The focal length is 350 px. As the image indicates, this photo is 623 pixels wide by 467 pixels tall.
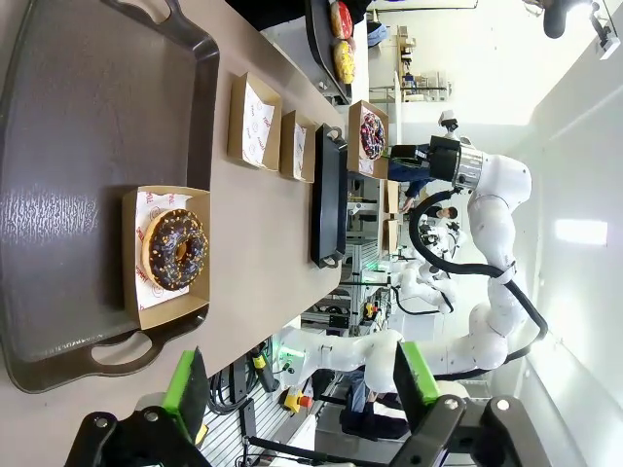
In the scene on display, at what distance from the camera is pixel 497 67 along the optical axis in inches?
160.51

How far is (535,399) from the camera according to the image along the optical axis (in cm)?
313.6

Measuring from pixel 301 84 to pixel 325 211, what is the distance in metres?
0.35

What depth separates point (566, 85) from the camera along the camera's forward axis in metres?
3.04

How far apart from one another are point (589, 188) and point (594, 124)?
66.9cm

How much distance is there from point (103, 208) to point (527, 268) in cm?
487.3

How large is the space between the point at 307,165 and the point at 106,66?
0.59 metres

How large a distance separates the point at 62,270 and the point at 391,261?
316.9 cm

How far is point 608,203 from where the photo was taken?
2.39 metres

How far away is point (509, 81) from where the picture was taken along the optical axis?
403.0 cm

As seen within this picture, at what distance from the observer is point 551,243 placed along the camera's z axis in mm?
3470

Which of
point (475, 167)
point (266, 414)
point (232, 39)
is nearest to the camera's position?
point (232, 39)

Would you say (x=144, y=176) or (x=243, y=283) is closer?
(x=144, y=176)

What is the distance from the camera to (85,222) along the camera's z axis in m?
0.29

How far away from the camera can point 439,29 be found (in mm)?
4339

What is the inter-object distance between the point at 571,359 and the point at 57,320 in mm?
3890

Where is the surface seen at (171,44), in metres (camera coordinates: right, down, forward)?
(-0.169, -0.248, 0.377)

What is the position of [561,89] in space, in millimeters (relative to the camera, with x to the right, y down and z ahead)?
(3062, -1814, 3161)

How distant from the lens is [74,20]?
237 millimetres

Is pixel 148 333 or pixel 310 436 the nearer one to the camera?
pixel 148 333

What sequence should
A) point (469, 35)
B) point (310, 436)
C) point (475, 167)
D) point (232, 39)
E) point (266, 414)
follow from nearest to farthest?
point (232, 39), point (475, 167), point (266, 414), point (310, 436), point (469, 35)

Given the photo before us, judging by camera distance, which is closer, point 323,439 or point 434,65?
point 323,439

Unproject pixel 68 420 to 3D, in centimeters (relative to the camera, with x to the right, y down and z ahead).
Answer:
(-23.0, 17.5, 25.6)
